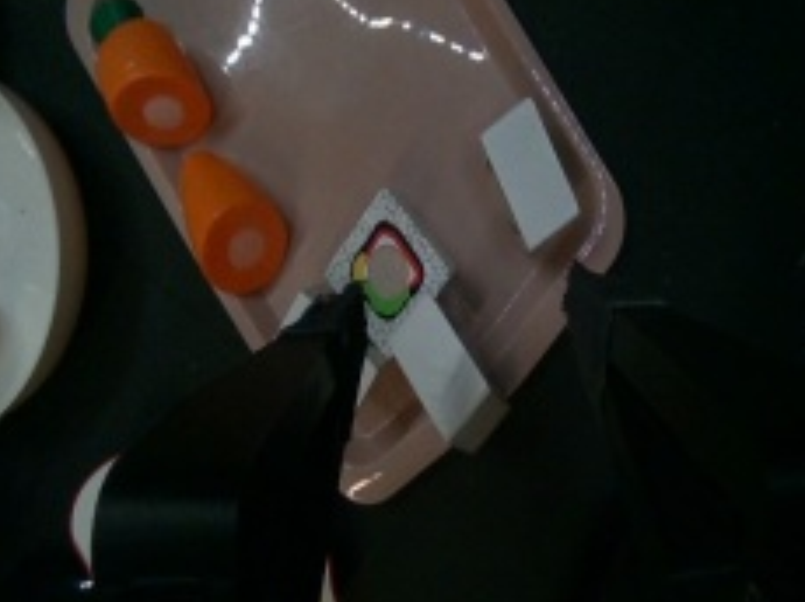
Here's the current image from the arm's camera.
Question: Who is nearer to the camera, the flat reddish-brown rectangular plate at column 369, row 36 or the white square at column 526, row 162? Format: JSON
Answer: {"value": "white square"}

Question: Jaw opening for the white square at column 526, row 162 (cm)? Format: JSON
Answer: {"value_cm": 2.0}

